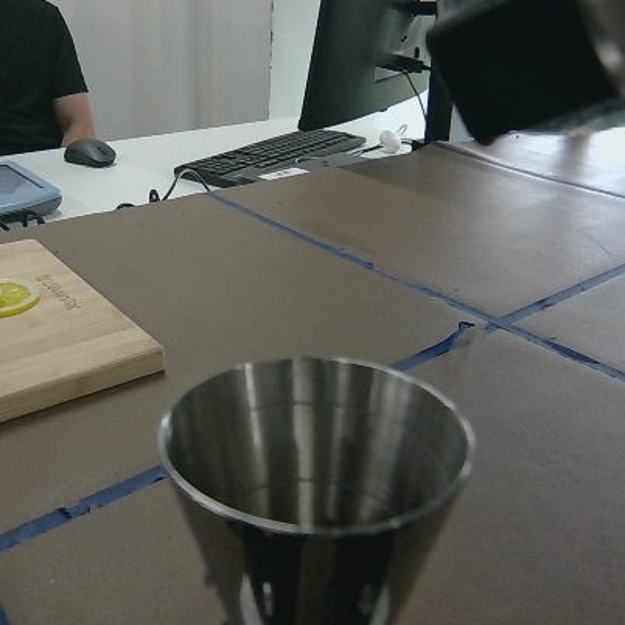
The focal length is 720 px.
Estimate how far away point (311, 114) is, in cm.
98.1
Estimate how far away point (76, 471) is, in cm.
37.7
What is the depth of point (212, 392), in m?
0.135
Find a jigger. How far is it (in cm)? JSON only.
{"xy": [319, 471], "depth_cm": 14.6}
